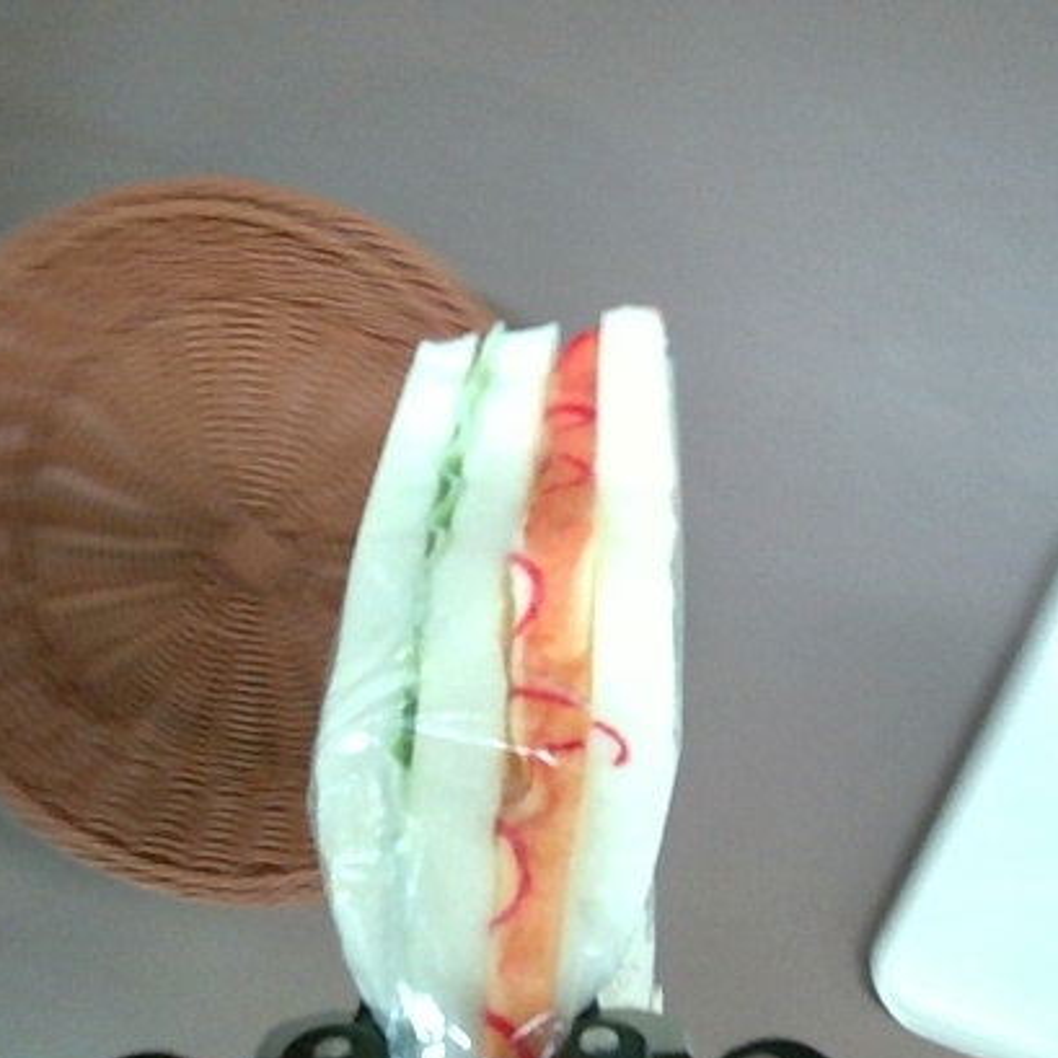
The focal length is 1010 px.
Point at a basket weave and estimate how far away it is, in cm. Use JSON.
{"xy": [140, 412], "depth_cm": 43.0}
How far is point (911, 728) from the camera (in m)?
0.458
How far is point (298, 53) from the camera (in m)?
0.408
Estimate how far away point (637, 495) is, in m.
0.162
